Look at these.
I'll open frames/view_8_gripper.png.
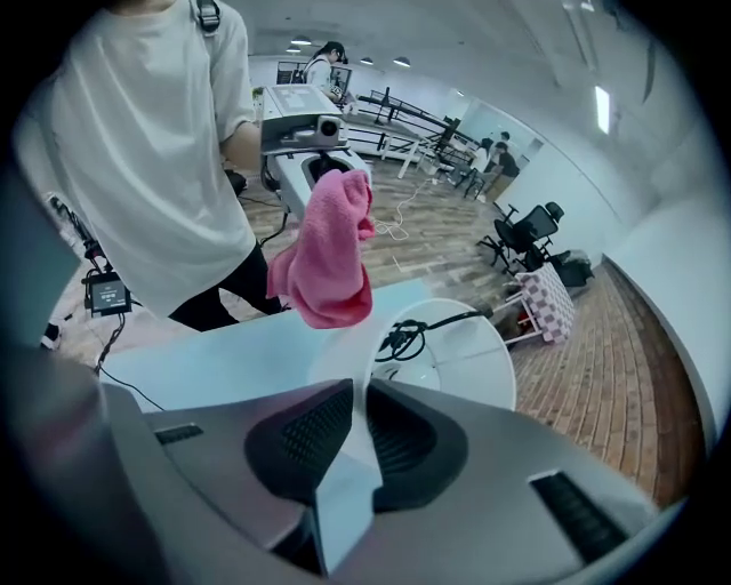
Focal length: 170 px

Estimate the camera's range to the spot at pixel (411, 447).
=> Around 6.3cm.
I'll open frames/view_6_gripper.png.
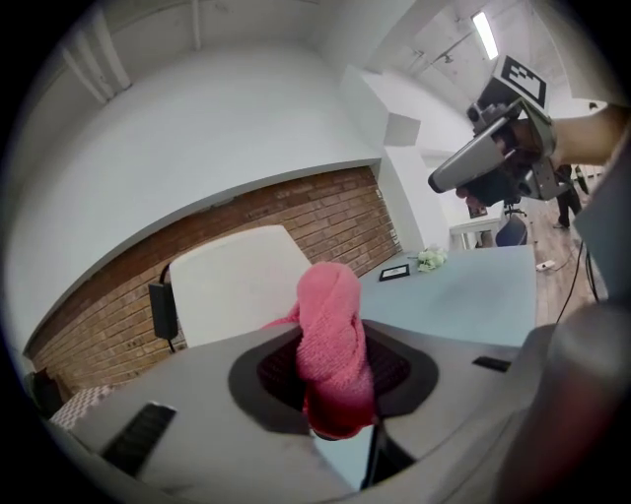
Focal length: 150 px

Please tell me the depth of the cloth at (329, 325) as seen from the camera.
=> Roughly 8.6cm.
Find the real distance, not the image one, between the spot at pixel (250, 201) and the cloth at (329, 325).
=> Estimated: 75.3cm.
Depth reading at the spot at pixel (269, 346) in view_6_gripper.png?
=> Roughly 6.8cm from the viewpoint.
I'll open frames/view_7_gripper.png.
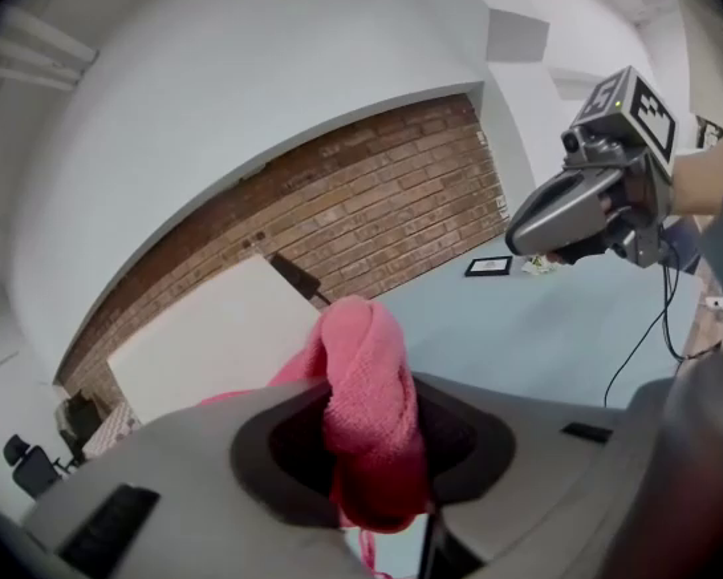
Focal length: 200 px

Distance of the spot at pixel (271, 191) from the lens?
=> The spot at pixel (271, 191) sits about 65.7cm away.
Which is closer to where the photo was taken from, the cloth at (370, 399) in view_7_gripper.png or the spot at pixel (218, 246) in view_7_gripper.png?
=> The closer one is the cloth at (370, 399) in view_7_gripper.png.
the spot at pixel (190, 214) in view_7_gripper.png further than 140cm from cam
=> No.
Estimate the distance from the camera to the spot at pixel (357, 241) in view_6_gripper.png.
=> It's about 88.7cm away.
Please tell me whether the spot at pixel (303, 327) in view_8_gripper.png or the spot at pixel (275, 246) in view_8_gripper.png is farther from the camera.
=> Farther: the spot at pixel (275, 246) in view_8_gripper.png
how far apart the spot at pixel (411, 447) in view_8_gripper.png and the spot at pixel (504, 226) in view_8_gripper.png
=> Roughly 281.3cm.
